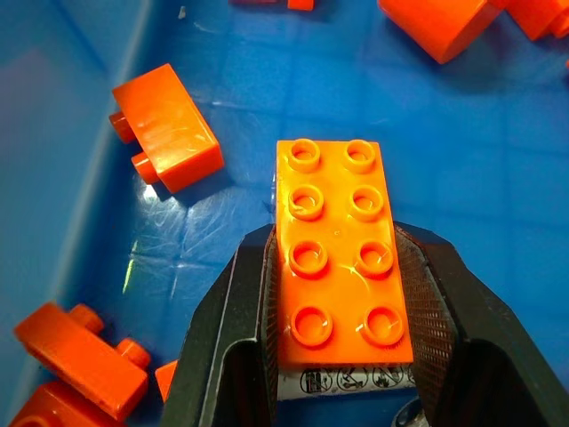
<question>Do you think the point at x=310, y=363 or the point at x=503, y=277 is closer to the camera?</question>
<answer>The point at x=310, y=363.</answer>
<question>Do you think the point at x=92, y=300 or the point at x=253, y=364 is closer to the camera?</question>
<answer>The point at x=253, y=364.</answer>
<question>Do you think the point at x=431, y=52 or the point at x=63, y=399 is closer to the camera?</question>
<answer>The point at x=63, y=399.</answer>
